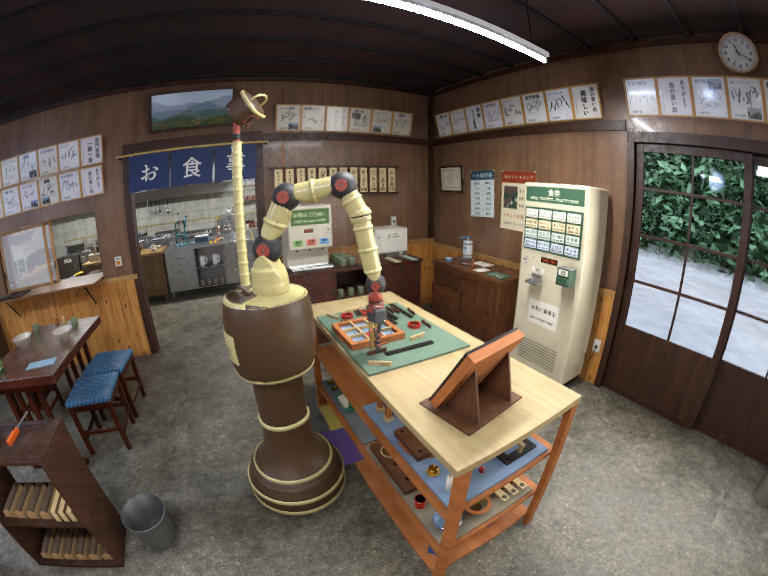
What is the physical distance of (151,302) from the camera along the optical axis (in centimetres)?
462.5

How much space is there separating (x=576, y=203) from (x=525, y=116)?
3.818 feet

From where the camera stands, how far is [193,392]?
2.419 m

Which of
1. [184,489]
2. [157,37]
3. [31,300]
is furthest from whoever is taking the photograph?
[31,300]

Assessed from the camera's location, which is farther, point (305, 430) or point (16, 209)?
point (16, 209)

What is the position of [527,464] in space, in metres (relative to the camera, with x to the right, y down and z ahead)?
(0.566, 0.696, 1.113)

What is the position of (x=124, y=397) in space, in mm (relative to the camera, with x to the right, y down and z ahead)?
(-1898, 801, 1848)

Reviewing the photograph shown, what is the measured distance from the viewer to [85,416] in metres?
1.846

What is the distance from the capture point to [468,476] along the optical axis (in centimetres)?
83.7

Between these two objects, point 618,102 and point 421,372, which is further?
point 618,102

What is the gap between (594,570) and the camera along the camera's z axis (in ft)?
3.050

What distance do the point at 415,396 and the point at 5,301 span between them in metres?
3.963

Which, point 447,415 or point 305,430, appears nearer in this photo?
point 447,415

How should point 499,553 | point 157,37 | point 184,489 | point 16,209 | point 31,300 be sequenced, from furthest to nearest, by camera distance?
point 31,300 > point 16,209 > point 157,37 > point 184,489 > point 499,553

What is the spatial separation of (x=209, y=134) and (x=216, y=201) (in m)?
4.768

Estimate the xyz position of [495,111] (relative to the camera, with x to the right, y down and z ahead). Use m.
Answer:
(1.116, -1.766, 2.911)

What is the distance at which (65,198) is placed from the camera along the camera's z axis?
2171 mm

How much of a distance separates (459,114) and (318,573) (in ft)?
13.454

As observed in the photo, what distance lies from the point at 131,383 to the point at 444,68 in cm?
435.6

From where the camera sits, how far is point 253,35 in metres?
1.936

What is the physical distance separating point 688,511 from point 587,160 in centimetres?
258.6

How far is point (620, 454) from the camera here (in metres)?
1.617

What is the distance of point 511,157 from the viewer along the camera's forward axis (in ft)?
9.622
